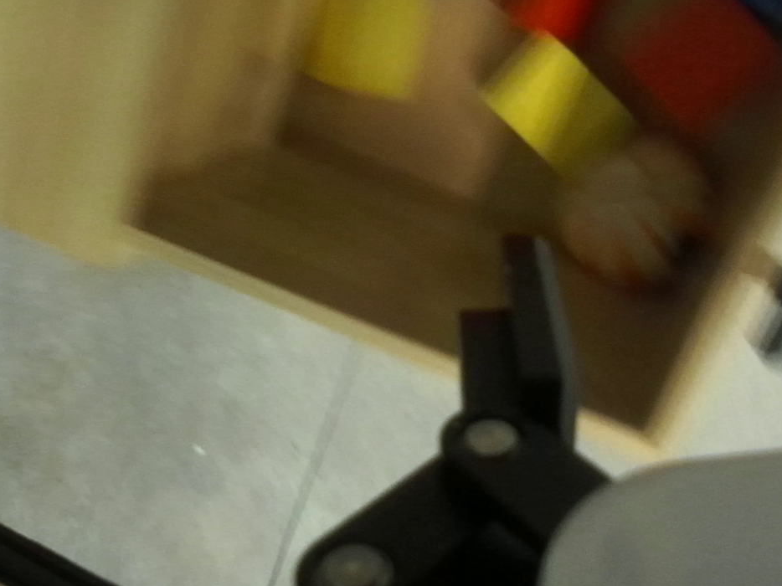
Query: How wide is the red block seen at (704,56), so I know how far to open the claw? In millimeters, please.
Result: Around 43 millimeters.
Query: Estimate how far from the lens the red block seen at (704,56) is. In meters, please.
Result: Around 0.314 meters.
